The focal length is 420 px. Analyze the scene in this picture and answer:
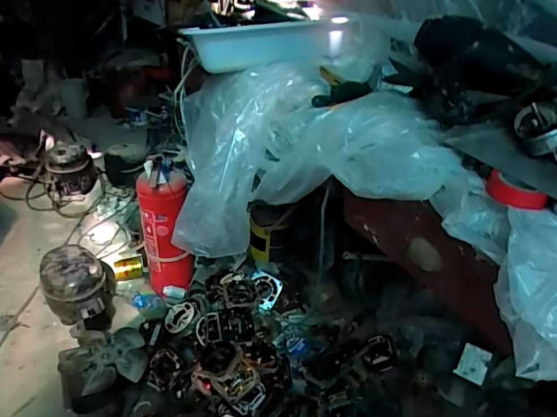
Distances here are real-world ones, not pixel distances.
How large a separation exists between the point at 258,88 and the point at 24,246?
3.627ft

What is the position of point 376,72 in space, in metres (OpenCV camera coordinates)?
(0.175, -0.243, 0.749)

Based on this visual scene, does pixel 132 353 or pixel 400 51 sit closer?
pixel 400 51

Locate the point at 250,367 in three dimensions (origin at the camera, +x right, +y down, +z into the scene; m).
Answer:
(-0.060, 0.339, 0.894)

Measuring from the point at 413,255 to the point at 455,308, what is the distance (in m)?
0.632

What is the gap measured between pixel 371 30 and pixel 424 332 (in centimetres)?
73.4

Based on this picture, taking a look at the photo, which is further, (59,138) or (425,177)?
(59,138)

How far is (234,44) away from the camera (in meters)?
0.688

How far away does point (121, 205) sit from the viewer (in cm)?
157.2

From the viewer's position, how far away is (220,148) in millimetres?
696

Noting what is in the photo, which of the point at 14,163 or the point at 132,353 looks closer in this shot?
the point at 132,353

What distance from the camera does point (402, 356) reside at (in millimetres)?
1081

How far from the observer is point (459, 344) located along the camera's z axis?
102.8cm

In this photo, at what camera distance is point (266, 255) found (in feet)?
4.244

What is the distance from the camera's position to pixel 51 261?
1037mm

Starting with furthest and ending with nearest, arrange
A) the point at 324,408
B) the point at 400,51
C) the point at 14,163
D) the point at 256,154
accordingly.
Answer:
the point at 14,163, the point at 324,408, the point at 400,51, the point at 256,154

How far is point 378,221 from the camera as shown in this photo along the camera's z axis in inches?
22.14

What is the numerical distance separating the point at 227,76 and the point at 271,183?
0.232m

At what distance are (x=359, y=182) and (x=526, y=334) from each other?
0.229 meters

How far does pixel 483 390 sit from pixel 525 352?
2.531 ft

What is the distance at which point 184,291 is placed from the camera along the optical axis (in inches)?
46.12

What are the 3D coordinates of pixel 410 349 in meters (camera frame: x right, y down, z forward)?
(0.336, 0.361, 1.075)

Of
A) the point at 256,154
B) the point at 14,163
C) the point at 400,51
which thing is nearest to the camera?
the point at 256,154
